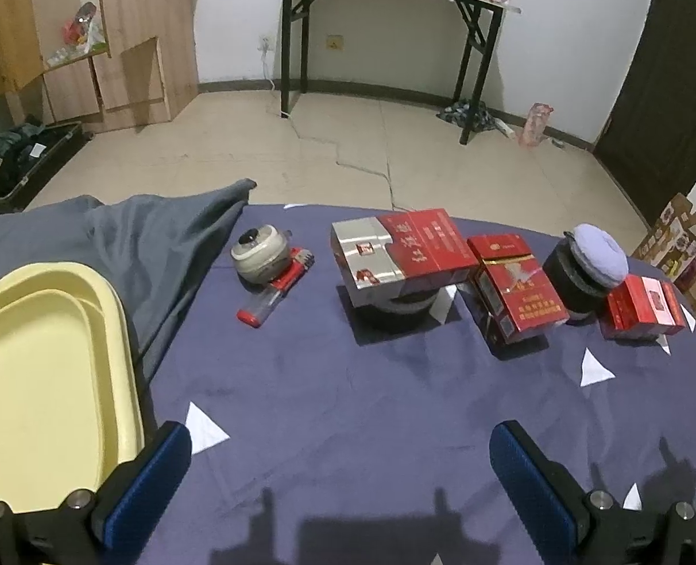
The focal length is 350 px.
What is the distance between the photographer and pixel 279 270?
0.922 feet

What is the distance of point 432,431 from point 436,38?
75.81 inches

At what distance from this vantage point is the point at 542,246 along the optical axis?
14.10 inches

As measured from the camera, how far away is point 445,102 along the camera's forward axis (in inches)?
69.77

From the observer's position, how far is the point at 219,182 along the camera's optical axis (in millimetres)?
1151

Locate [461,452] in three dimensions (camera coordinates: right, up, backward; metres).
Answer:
(0.084, -0.121, -0.226)

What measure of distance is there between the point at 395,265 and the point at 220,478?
0.18 meters

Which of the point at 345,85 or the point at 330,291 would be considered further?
the point at 345,85

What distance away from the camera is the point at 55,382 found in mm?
203

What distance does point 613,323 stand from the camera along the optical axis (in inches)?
11.74

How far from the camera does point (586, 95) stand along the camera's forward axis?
1.58 metres

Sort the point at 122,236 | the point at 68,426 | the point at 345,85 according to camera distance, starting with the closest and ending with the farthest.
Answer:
the point at 68,426 < the point at 122,236 < the point at 345,85

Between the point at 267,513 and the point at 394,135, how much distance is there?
1555 millimetres

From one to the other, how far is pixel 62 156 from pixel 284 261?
1640 millimetres

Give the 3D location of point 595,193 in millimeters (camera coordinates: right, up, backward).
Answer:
(1314, 509, -1511)

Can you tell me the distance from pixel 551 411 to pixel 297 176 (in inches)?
44.32

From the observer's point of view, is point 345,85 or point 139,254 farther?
point 345,85

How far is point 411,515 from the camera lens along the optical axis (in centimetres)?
19.4

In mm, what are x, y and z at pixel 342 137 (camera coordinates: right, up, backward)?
(-19, 618, -1423)

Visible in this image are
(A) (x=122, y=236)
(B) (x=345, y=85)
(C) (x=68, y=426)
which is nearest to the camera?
(C) (x=68, y=426)

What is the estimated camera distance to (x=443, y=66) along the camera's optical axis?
5.328 ft

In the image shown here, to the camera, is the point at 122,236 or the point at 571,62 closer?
the point at 122,236

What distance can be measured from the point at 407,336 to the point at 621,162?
2232 millimetres
